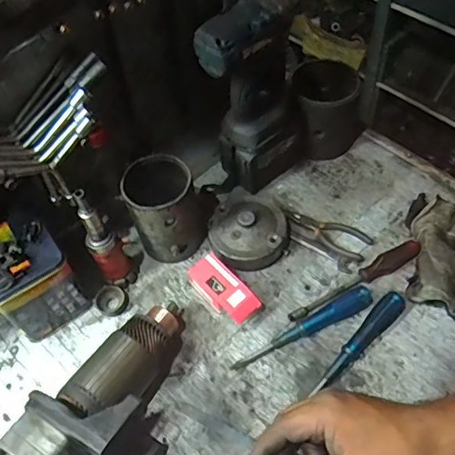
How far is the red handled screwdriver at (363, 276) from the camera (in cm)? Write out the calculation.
Opposite edges: (292, 321), (418, 243)
True size parallel to the image plane ≈ 19.8 cm
Size in pixels = √((418 - 292)² + (321 - 243)²) = 148 px
Focal length ≈ 490 px
Depth = focal length × true size / size in pixels = 490 × 19.8 / 148 = 65.6 cm
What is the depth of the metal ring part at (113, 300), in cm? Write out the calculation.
Opposite edges: (94, 301), (129, 301)
True size parallel to the image plane ≈ 4.7 cm
Size in pixels = 129 - 94 = 35 px
Depth = focal length × true size / size in pixels = 490 × 4.7 / 35 = 65.8 cm
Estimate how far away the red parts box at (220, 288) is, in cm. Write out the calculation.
Opposite edges: (196, 262), (249, 317)
True size parallel to the image plane ≈ 10.1 cm
Size in pixels = √((249 - 196)² + (317 - 262)²) = 76 px
Depth = focal length × true size / size in pixels = 490 × 10.1 / 76 = 65.1 cm
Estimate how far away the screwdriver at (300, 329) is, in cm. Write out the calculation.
Opposite edges: (231, 366), (372, 296)
True size parallel to the image plane ≈ 19.9 cm
Size in pixels = √((372 - 231)² + (366 - 296)²) = 157 px
Depth = focal length × true size / size in pixels = 490 × 19.9 / 157 = 62.1 cm
